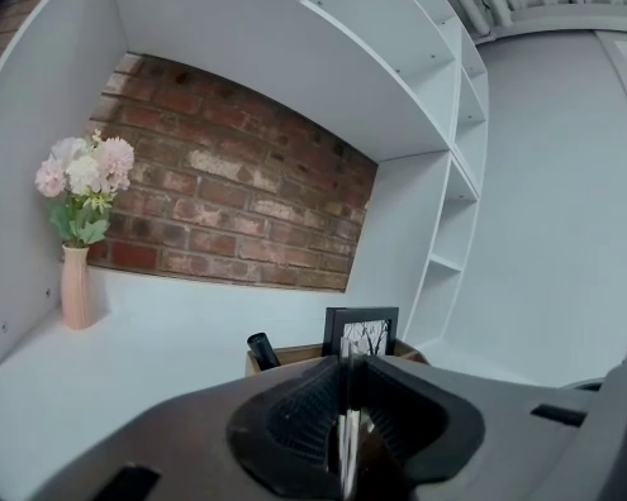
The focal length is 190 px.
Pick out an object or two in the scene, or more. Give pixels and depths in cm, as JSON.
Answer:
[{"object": "organizer", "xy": [300, 353], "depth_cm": 17.5}]

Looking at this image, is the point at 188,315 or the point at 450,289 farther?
the point at 450,289

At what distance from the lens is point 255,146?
45.3cm

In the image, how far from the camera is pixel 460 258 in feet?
1.671

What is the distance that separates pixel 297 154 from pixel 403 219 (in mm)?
333

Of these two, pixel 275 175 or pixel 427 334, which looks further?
pixel 427 334

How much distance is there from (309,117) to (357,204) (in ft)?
1.037

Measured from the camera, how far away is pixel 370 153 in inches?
20.24

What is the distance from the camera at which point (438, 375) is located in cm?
6.5

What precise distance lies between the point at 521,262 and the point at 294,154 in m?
0.732

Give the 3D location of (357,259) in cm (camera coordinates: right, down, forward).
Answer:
(12.8, 2.7, 54.4)

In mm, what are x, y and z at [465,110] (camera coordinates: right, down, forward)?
(524, -533, 480)

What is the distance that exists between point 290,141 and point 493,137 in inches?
28.57

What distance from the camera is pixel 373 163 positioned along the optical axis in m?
0.636

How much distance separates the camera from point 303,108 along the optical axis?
0.394m

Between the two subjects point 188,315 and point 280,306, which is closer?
point 188,315

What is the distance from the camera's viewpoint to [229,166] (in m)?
0.436

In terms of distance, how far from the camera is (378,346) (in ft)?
0.698
